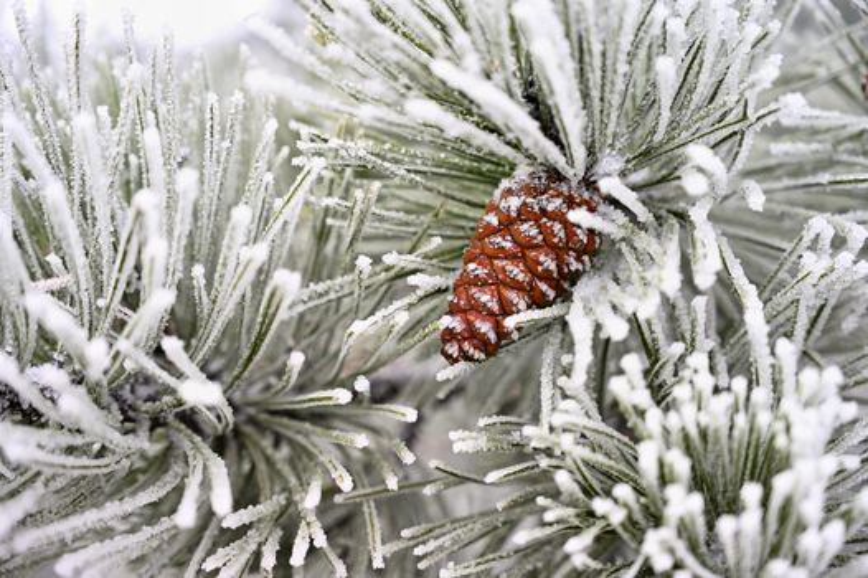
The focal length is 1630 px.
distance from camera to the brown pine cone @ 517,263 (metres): 0.428
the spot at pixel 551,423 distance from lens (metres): 0.404
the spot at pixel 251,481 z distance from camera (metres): 0.486
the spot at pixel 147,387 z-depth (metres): 0.461
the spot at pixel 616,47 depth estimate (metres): 0.407
